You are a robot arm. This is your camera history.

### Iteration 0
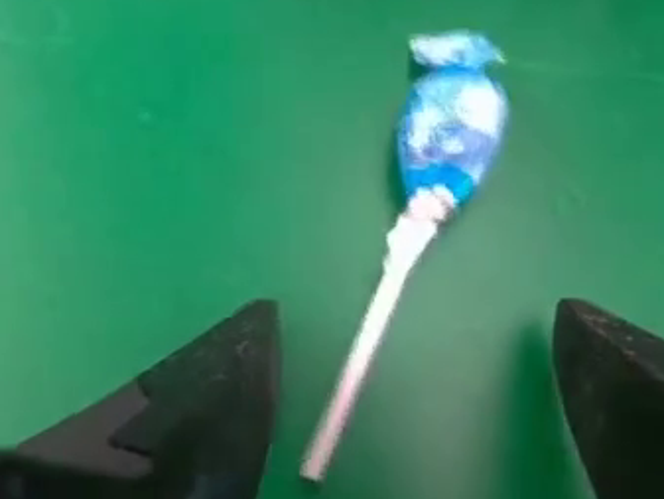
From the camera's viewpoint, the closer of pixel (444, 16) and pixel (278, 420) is pixel (278, 420).
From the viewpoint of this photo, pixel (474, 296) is 12.0 cm away.
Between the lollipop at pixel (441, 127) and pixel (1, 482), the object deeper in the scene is the lollipop at pixel (441, 127).

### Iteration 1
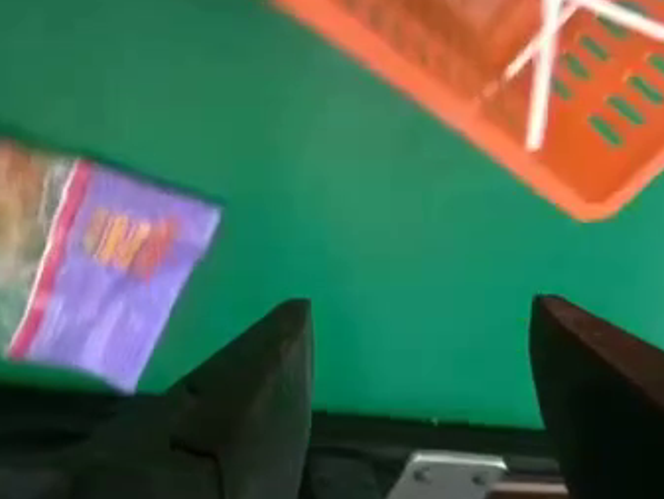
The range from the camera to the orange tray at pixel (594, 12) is 17.2 cm.
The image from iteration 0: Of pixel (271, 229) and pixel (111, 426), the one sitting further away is pixel (271, 229).
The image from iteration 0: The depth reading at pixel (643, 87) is 13.6 cm.
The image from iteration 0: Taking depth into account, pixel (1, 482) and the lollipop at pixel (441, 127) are 9.4 cm apart.
